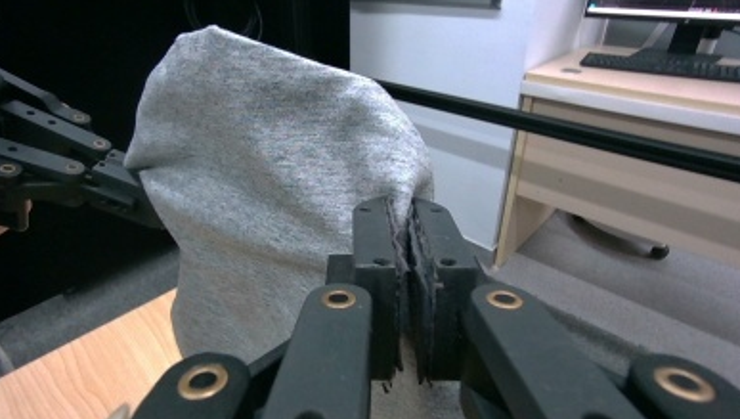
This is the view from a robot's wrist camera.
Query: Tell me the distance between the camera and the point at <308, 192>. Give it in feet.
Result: Roughly 0.5 ft from the viewpoint.
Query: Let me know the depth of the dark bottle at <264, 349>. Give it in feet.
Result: I don't see a dark bottle.
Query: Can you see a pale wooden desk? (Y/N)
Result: Y
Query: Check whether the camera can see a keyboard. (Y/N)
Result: Y
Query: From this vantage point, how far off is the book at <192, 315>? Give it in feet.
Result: I can't answer that: there isn't a book in the photo.
